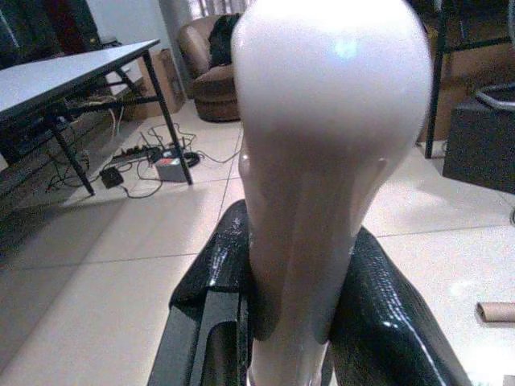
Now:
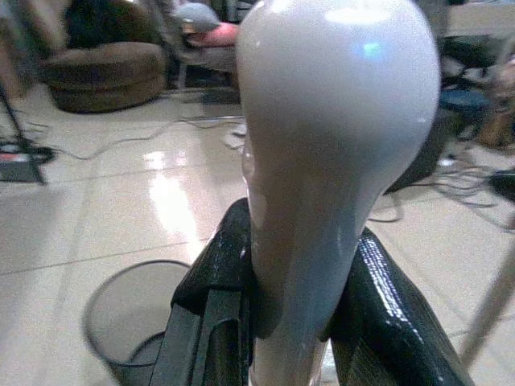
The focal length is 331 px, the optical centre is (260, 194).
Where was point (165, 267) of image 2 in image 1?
hidden
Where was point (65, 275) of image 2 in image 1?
hidden
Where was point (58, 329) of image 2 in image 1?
hidden
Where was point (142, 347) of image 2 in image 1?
hidden
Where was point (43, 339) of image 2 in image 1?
hidden
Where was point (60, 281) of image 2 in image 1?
hidden
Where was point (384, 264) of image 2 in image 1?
on the gripper
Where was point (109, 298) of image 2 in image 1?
hidden
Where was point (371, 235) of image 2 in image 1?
on the gripper
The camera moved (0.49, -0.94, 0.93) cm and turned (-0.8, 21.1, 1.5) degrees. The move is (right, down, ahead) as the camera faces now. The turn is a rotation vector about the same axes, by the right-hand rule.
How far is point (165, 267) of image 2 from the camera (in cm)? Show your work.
Match in image 1: hidden, so can't triangulate
Depth ≈ 69.7 cm
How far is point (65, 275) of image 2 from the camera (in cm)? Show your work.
Match in image 1: hidden, so can't triangulate
Depth ≈ 93.9 cm
